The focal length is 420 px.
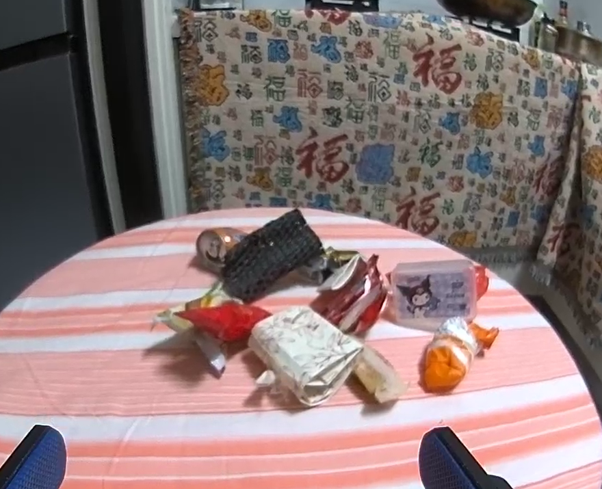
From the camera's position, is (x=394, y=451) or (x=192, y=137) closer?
(x=394, y=451)

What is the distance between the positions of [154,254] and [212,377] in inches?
9.81

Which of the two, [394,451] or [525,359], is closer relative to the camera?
[394,451]

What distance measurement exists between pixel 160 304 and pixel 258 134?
56.1 centimetres

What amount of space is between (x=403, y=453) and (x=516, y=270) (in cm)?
97.3

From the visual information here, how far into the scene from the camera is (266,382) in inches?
12.54

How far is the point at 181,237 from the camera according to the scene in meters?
0.586

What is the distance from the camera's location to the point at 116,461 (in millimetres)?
256

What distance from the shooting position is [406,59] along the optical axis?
841 millimetres

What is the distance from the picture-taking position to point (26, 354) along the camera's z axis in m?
0.341

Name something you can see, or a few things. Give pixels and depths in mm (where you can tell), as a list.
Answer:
- orange wrapper (449, 360): 345 mm
- black mesh sleeve (269, 261)
- red wrapper (222, 319): 353 mm
- clear cartoon box (436, 295)
- white patterned packet (306, 355): 322 mm

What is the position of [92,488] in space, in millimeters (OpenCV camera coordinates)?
(-143, 169, 232)

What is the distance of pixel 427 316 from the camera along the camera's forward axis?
16.43 inches

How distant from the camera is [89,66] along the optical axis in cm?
77.7

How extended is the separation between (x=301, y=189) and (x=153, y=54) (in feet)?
1.478

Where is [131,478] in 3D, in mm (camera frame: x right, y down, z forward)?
(-116, 163, 246)

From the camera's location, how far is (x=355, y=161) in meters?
0.952

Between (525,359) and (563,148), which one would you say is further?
(563,148)
